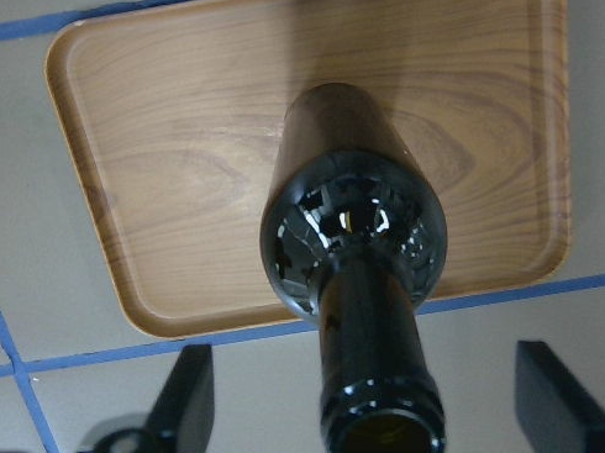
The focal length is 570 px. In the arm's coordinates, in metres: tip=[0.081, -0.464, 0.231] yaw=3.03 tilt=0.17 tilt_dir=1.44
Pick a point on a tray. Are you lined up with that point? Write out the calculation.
Tray: pixel (172, 95)
Where the gripper would land: (361, 364)
Gap right in the picture ≈ -0.103 m
Gap up in the picture ≈ 0.041 m
Picture right, in the arm's axes = (cos(yaw), sin(yaw)) = (cos(3.03), sin(3.03)) = (-0.994, 0.111)
Picture up, in the arm's axes = (-sin(yaw), cos(yaw)) = (-0.111, -0.994)
Move = gap right × picture right + gap up × picture up = -0.103 × (-0.994, 0.111) + 0.041 × (-0.111, -0.994) = (0.098, -0.052) m
Target = tip + move = (0.081, -0.464) + (0.098, -0.052) = (0.179, -0.516) m
Length of the move = √(0.098² + (-0.052)²) = 0.111 m
Lined up (within 0.02 m)? 0.111 ≥ 0.02, so no
